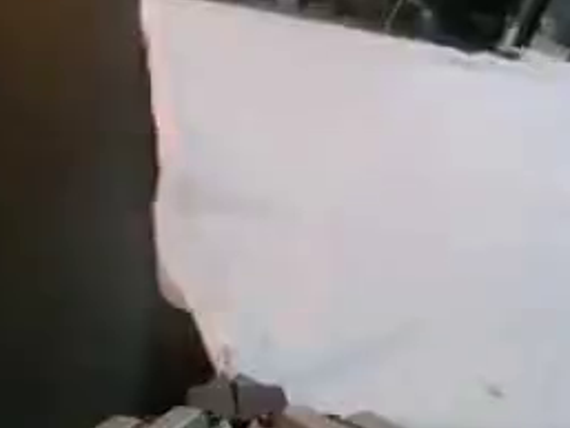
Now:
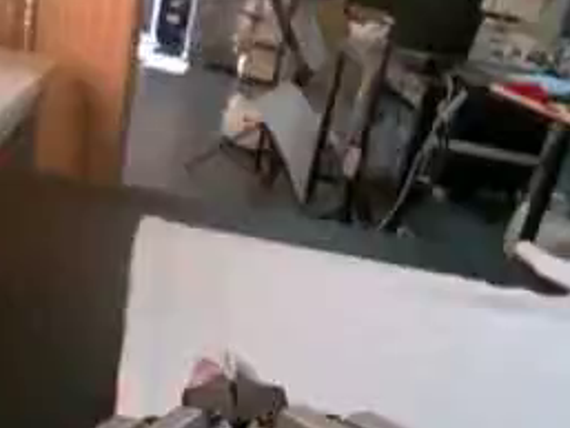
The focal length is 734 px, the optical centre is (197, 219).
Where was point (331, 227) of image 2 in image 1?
[337, 19]
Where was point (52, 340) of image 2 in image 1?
[83, 107]
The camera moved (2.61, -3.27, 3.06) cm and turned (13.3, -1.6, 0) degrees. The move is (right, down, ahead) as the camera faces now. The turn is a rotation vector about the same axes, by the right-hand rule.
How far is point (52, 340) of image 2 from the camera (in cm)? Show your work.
Same point in image 1: (83, 107)
Lens distortion: small
With the camera's turn undone = (83, 107) rotated by (-13.3, 1.6, 0) degrees = (105, 278)
Shift in y = 278 - 340 = -62 px
Pixels from centre = 278 - 219 = 59 px
Depth = (focal length × move down - pixels from centre × move ahead) / shift = (734 × (-3.27) - 59 × 3.06) / (-62) = (-2400.18 - 180.54) / (-62) = -2580.72 / (-62) = 41.6 cm
